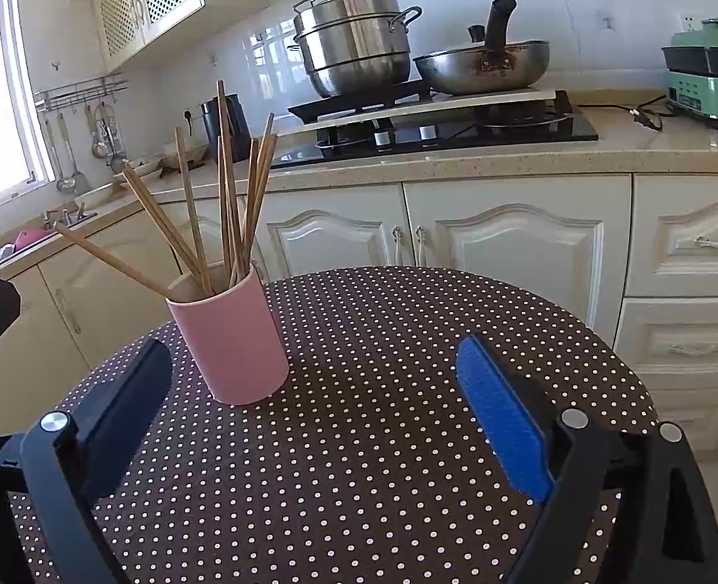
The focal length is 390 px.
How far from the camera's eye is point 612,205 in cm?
51.3

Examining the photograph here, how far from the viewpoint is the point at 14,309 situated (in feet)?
0.382

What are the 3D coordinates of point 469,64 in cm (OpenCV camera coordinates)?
(22.6, -42.3, 63.2)

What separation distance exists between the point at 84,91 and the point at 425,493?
182.8cm

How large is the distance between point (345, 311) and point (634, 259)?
0.499 m

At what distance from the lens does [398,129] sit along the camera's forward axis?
0.783 metres

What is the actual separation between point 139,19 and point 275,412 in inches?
60.01

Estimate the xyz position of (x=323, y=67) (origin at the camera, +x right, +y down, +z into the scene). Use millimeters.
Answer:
(-75, -528, 807)

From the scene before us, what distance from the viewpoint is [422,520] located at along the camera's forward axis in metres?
0.208

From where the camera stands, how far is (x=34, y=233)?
925 millimetres

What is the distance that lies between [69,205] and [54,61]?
660 mm

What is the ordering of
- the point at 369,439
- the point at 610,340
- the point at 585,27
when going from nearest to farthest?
the point at 369,439 < the point at 610,340 < the point at 585,27

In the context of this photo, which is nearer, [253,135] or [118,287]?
[118,287]

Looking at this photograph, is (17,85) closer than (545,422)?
No

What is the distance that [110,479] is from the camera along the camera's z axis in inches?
2.70

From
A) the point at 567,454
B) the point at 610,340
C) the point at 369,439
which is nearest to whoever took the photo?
the point at 567,454

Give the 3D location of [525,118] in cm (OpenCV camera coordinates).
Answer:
(37.0, -35.6, 72.5)

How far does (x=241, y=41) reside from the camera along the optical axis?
1.259m

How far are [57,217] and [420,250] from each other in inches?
52.06

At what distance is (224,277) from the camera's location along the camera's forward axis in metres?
0.343

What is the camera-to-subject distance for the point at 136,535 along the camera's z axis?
0.207m

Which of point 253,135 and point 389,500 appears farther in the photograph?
point 253,135

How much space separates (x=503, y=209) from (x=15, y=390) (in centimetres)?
123.0
